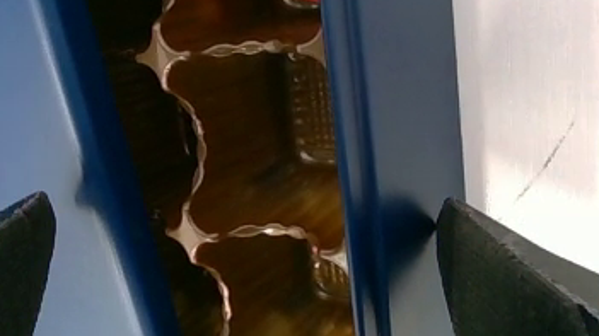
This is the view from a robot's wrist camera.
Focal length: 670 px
(1) If the camera were level and pointing due north, would the tin located at (398, 67) be toward the west or east? Return JSON.
Solution: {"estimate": "east"}
(2) Of the two upright gridlines in a rule-of-thirds overlay, which one, right or left, is closer to the tin located at (398, 67)? Return JSON.
Solution: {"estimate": "right"}
